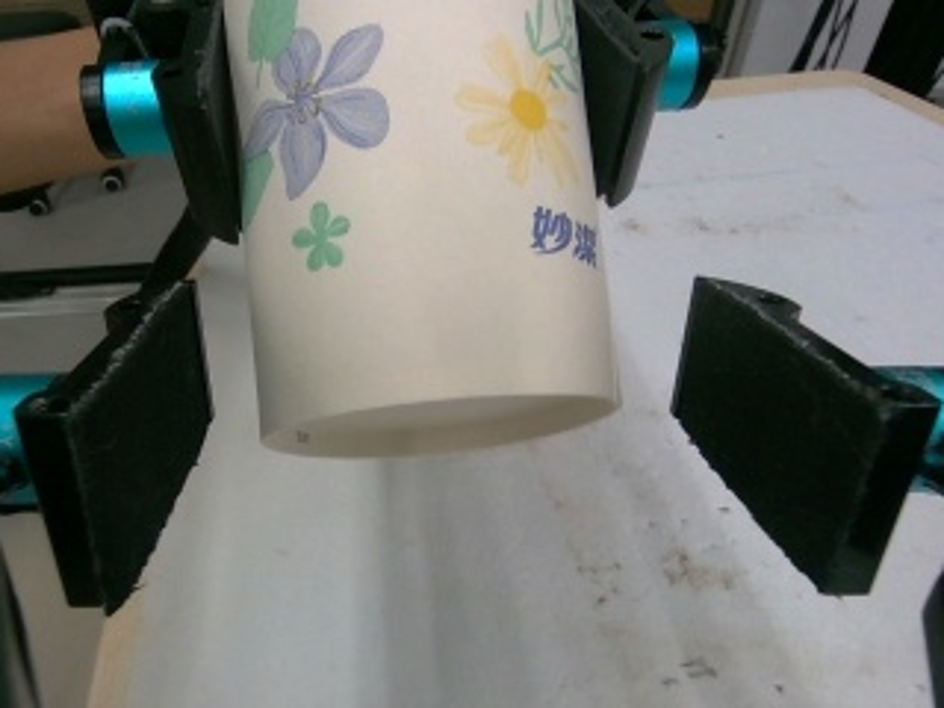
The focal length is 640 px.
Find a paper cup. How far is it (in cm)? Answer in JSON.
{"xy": [432, 349], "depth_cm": 8.5}
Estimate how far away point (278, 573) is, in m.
0.211
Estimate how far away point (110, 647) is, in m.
0.195
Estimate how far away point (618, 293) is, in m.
0.318
